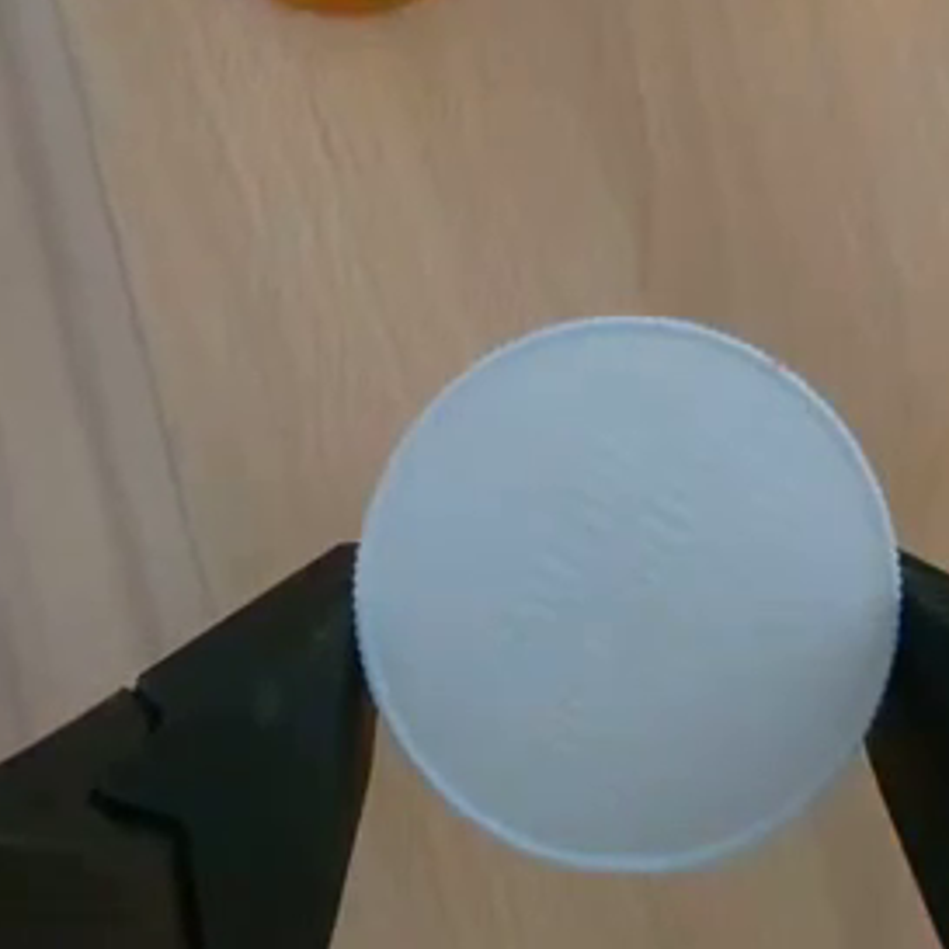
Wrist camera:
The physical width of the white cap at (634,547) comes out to 46 millimetres.
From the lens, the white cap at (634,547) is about 96 millimetres away.
